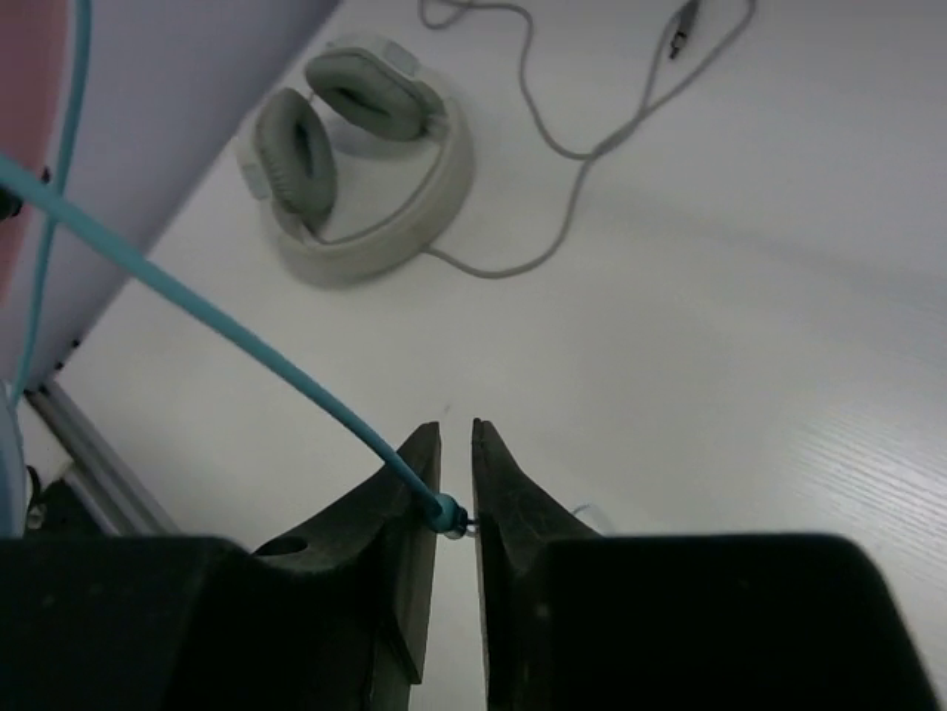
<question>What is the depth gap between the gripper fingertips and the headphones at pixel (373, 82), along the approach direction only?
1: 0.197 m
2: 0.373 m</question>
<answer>2: 0.373 m</answer>
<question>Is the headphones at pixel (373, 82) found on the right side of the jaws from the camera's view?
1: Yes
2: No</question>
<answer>2: No</answer>
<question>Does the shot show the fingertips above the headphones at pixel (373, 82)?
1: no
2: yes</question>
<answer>1: no</answer>
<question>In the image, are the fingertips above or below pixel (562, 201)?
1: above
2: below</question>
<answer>2: below</answer>
